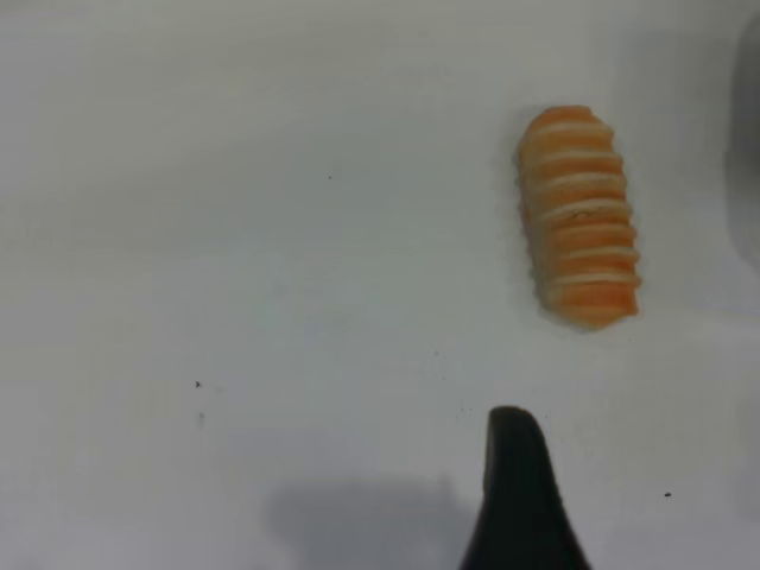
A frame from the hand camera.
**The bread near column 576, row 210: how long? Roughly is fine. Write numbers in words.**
One hundred thirty-seven millimetres

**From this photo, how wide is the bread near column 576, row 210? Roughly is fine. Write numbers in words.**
Sixty-one millimetres

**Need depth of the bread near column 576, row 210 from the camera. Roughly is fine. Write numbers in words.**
Four hundred twenty-eight millimetres

